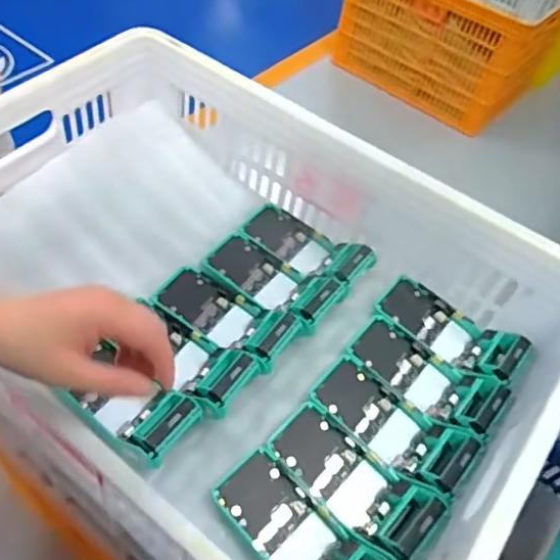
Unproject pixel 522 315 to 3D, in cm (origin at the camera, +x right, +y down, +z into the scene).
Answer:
(27.1, 4.1, 67.4)

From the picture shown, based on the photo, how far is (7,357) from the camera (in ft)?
1.191

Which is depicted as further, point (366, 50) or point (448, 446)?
point (366, 50)

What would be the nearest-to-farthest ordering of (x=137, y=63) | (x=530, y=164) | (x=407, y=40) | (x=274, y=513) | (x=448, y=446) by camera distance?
1. (x=274, y=513)
2. (x=448, y=446)
3. (x=137, y=63)
4. (x=407, y=40)
5. (x=530, y=164)

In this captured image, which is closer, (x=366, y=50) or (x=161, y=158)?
(x=161, y=158)

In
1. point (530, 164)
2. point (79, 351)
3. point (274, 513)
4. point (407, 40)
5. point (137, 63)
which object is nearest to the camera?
point (79, 351)

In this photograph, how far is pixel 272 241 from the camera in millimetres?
786

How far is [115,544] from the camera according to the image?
673mm

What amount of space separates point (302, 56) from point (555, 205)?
1180mm

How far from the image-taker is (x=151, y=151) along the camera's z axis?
2.692ft

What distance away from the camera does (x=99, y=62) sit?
729 millimetres

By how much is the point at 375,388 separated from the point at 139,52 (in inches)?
20.89

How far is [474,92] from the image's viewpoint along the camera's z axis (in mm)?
2154

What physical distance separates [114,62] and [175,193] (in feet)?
0.629

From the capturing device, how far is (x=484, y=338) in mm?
701

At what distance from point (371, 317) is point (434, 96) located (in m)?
1.768

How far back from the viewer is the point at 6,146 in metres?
0.671

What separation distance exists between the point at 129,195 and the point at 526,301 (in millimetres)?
522

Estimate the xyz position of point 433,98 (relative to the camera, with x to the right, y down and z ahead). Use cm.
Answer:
(57.1, -68.1, 224.7)

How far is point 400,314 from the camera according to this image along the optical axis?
2.334ft

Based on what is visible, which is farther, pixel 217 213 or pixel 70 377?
pixel 217 213

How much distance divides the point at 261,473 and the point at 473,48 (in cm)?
193.1

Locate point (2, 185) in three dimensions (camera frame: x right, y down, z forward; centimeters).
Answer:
(-35.0, -11.9, 69.3)
